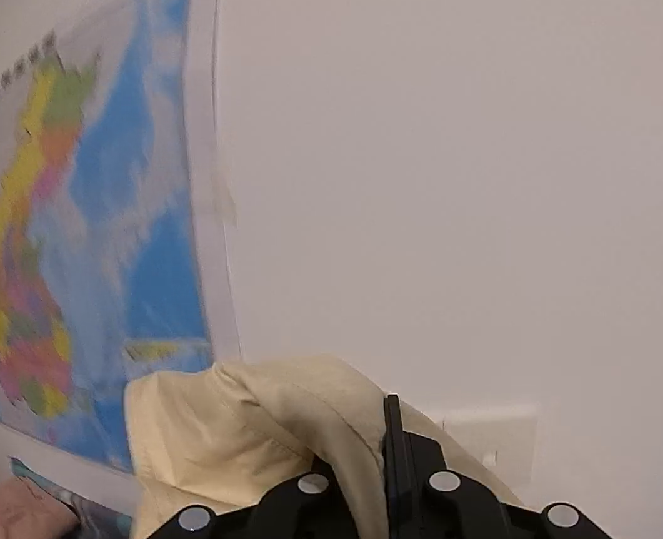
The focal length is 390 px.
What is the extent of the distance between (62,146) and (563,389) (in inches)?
25.89

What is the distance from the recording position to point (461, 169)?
0.995 feet

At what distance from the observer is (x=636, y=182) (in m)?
0.264

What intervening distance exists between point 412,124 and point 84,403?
1.758 ft

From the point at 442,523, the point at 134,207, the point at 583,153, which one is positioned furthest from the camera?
the point at 134,207

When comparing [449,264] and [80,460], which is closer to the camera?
[449,264]

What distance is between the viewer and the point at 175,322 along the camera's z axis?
15.10 inches

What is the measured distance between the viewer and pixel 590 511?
0.306 m

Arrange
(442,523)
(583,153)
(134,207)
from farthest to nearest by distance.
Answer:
(134,207) → (583,153) → (442,523)

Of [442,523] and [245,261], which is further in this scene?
[245,261]

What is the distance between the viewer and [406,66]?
0.994 feet

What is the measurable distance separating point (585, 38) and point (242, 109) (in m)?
0.334

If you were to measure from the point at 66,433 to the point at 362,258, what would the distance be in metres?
0.543

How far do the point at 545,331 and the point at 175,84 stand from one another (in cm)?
44.2

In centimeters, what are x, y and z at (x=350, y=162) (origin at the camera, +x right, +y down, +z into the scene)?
(1.5, -9.2, 32.4)

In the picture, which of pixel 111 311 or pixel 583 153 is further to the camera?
pixel 111 311

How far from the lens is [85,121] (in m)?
0.395

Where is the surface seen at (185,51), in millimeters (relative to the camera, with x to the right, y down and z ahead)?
(-161, -238, 350)

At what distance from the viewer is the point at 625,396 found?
0.950 feet

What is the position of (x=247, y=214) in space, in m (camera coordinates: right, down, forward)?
(-0.078, -0.052, 0.351)

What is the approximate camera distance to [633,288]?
275 mm

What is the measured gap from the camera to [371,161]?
320 mm
